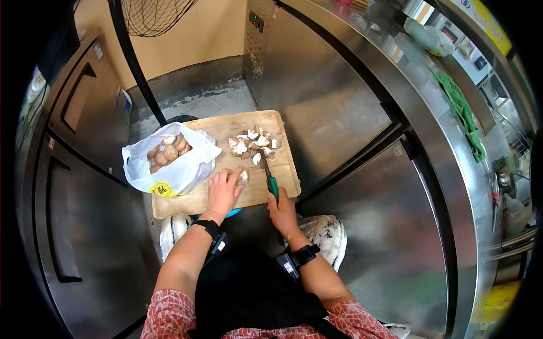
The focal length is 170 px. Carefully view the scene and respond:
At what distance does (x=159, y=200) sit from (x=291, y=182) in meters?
0.432

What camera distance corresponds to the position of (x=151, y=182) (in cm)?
38.3

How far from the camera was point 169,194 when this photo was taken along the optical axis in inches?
15.69

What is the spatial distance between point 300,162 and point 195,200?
0.382 metres

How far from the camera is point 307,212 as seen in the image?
2.584ft

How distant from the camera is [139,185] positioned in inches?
14.61

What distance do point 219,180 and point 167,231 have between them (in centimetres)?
19.7

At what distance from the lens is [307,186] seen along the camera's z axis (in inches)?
25.67

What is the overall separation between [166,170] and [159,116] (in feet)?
1.233

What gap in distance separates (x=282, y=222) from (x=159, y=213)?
385mm

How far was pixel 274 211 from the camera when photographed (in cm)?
40.5

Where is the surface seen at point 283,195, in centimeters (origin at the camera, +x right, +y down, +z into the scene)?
(1.1, 5.3, 42.9)

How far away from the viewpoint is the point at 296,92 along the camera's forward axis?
74.9 cm

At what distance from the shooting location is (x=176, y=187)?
40.1cm

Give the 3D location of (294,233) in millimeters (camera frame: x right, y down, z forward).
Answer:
(36, 135, 377)

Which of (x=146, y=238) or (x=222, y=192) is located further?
(x=146, y=238)

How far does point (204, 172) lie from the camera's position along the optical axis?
478 mm

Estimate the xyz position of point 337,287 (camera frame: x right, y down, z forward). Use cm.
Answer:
(12.5, 24.3, 29.8)

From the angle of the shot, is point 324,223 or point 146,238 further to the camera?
point 146,238

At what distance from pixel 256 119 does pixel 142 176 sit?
0.434m
